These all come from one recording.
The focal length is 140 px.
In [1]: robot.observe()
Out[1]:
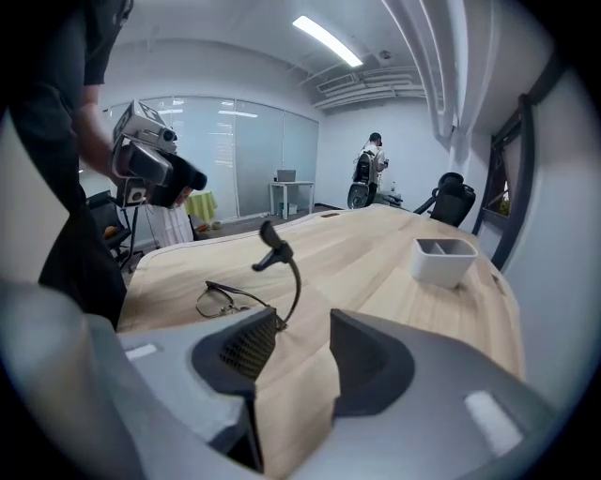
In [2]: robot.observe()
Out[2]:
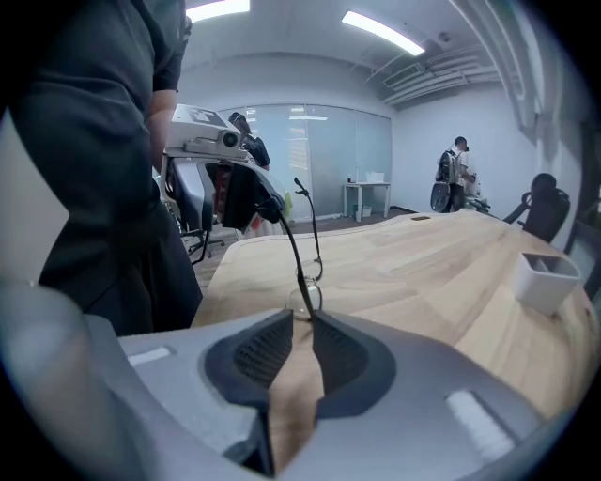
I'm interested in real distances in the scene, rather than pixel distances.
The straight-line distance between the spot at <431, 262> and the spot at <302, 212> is 113.5 inches.
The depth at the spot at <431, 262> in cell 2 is 8.9 inches.
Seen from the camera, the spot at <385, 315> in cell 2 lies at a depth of 5.9 inches.
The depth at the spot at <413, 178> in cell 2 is 106.8 inches.
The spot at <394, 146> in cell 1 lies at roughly 92.4 inches from the camera.
